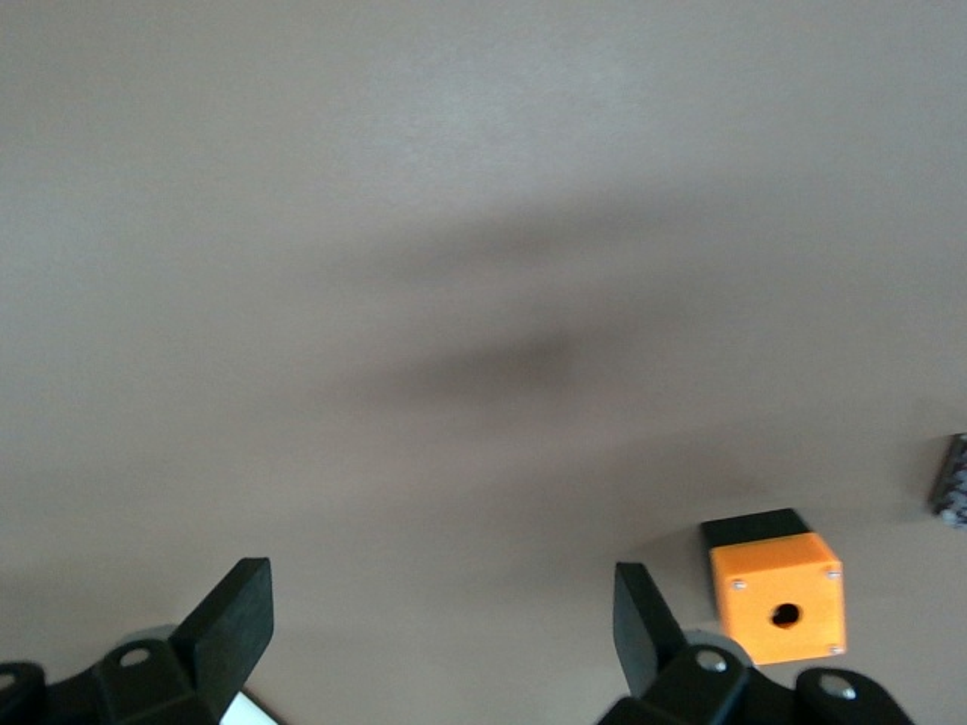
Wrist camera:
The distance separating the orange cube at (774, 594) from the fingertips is 12.2 inches.
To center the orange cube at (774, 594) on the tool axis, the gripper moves 8.0 inches to the right and 4.6 inches down.
